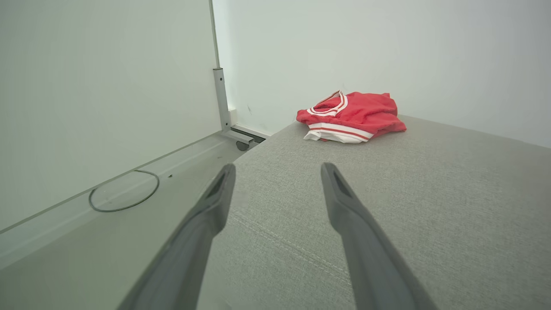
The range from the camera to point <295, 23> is 761 mm.
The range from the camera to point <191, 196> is 807 mm.
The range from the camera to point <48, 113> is 527 mm.
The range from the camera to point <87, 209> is 708 mm.
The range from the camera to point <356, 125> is 360 mm.
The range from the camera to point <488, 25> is 488 mm.
